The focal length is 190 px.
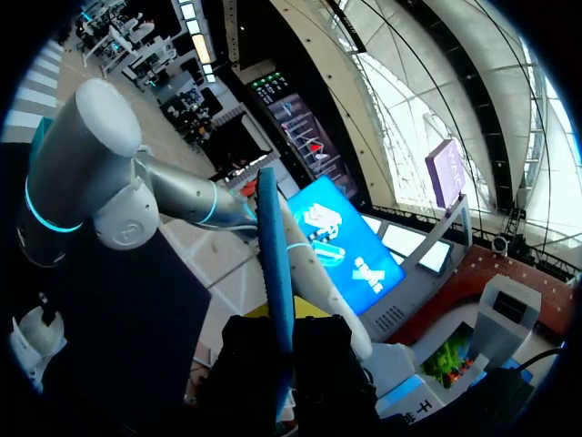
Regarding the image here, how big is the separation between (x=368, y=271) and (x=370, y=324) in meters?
1.578

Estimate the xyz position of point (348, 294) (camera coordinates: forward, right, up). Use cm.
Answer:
(127.6, 42.7, -51.5)

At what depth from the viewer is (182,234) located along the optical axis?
2.604 metres

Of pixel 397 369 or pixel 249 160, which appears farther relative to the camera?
pixel 249 160

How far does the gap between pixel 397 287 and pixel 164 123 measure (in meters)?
7.059

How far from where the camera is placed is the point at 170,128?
15.699 feet

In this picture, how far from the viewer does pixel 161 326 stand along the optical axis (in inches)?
18.97

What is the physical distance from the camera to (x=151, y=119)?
137.52 inches

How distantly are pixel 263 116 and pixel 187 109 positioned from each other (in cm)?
306.0

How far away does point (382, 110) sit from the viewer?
5.373 meters

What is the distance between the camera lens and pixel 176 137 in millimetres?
4976

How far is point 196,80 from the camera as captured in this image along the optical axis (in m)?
5.079

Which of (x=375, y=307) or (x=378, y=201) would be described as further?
(x=378, y=201)

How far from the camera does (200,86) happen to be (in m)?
5.398

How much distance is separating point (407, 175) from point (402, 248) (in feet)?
12.262

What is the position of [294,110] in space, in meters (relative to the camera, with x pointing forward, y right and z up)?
(6.705, 0.187, 4.447)

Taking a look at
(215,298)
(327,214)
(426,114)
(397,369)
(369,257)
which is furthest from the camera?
(426,114)

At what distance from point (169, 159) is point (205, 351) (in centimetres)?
396.9

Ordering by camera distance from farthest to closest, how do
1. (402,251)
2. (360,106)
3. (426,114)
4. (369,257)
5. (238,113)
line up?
(238,113) > (360,106) > (426,114) > (402,251) > (369,257)

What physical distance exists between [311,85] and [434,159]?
21.381 ft

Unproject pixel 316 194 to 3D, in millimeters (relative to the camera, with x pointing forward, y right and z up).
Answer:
(1529, 221, 230)

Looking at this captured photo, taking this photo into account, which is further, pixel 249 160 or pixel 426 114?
pixel 249 160

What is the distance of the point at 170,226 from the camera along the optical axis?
239.3 centimetres
